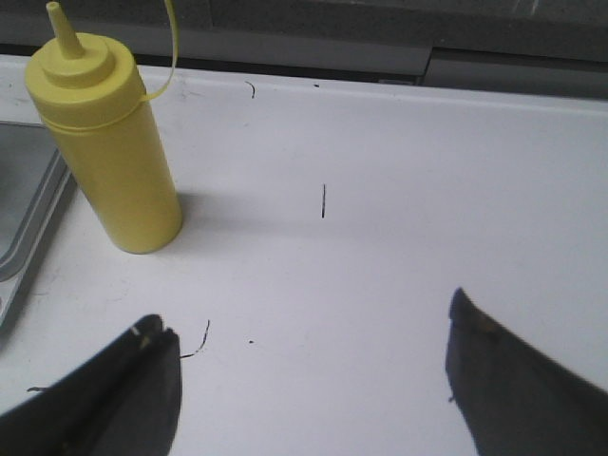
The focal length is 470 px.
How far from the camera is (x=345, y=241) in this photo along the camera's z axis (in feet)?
1.326

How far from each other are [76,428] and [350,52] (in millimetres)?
483

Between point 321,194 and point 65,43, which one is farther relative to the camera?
point 321,194

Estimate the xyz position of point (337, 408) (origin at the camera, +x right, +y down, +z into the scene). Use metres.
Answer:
(0.025, 0.133, 0.326)

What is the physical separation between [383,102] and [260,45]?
143 millimetres

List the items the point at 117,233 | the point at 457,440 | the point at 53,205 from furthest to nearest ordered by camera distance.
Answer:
the point at 53,205, the point at 117,233, the point at 457,440

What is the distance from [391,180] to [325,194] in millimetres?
66

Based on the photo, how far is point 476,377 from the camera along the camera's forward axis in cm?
9.7

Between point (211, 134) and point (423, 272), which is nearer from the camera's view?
point (423, 272)

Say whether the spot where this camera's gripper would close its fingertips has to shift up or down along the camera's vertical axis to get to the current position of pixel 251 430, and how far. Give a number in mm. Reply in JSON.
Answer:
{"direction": "down", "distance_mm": 111}

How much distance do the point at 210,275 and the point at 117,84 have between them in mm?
171

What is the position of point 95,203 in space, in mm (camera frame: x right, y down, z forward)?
(-145, -9, 333)

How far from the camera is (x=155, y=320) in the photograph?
0.350 feet

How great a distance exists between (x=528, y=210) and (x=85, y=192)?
1.224 ft

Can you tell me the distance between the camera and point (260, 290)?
0.374 meters

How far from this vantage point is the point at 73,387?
0.261ft

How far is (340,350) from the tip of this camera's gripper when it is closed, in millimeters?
244

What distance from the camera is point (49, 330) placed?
0.347m

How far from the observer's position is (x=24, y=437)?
65mm

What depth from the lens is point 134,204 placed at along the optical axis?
33.2cm

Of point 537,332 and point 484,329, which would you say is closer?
point 484,329

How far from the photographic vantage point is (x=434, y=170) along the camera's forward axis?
1.487ft

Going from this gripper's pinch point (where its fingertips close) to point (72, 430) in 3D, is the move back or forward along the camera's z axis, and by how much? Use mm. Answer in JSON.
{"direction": "back", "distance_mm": 48}

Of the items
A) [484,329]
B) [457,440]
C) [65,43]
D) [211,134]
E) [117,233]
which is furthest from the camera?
[211,134]

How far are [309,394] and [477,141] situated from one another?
0.304 m

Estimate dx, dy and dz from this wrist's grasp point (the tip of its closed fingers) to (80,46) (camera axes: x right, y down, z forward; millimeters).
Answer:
(-123, -124, 139)

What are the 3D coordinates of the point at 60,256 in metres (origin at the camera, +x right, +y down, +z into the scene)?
(-0.195, 0.032, 0.382)
